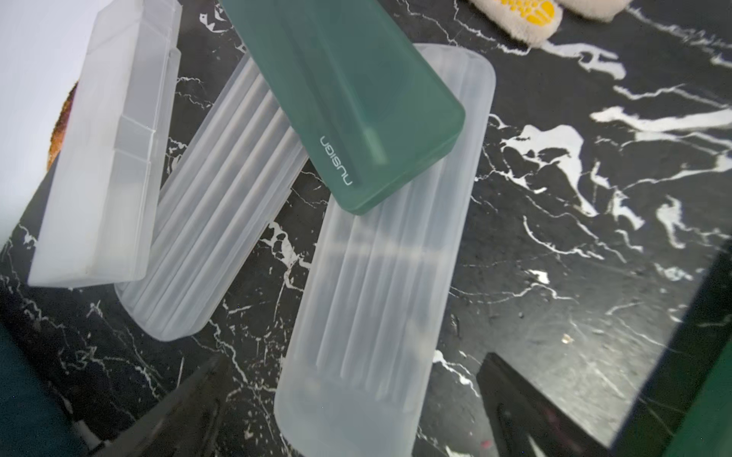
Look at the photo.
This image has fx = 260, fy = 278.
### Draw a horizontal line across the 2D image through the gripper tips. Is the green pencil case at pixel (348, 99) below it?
no

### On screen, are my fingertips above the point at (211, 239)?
no

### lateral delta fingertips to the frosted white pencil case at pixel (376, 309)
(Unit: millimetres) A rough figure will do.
right: 11

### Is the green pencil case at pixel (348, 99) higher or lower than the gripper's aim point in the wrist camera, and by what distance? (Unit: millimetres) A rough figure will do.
up: 82

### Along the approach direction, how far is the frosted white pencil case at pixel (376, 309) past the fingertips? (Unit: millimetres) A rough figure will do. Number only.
48

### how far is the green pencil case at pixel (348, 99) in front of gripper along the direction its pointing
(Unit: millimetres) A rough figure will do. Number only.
72

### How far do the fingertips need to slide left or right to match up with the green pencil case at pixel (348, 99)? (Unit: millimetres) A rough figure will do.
left: 5

